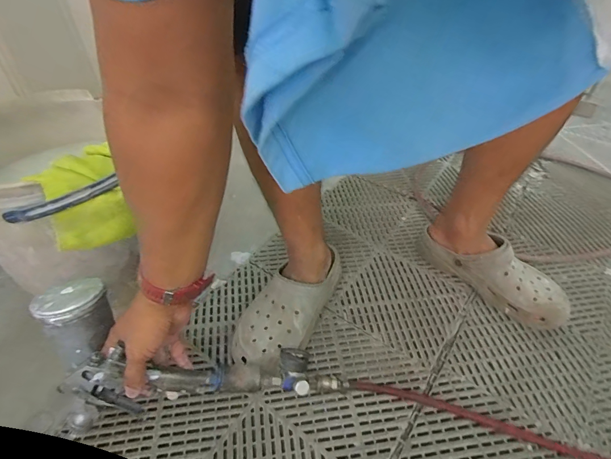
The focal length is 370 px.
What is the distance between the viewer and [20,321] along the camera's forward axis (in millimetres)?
644

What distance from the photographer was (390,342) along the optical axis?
62.8cm

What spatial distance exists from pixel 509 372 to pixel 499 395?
0.048 m

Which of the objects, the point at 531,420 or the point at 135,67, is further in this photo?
the point at 531,420

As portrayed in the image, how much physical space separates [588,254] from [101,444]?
37.41 inches

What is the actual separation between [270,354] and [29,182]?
0.382 metres

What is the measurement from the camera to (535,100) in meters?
0.164

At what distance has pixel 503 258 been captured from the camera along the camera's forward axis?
65.6 centimetres

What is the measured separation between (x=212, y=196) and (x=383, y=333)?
1.422ft

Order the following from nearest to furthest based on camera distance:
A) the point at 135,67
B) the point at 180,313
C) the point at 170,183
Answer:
the point at 135,67, the point at 170,183, the point at 180,313

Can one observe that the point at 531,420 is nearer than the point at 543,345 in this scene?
Yes

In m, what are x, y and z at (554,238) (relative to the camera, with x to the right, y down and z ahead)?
(0.560, 0.020, 0.821)

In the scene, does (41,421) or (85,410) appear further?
(41,421)

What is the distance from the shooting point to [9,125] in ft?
1.901

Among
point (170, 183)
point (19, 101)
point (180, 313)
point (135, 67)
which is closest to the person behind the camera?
point (135, 67)

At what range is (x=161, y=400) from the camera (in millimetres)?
539

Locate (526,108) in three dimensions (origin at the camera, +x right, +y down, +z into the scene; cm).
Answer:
(10.1, -5.5, 16.7)

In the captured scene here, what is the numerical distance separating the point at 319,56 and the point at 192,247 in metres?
0.267

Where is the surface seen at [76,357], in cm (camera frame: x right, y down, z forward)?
(-27.8, 15.6, 44.4)

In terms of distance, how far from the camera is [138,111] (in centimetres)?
24.9

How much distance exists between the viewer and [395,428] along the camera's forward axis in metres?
0.523

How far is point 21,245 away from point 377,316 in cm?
55.3

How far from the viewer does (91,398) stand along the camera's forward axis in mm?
445
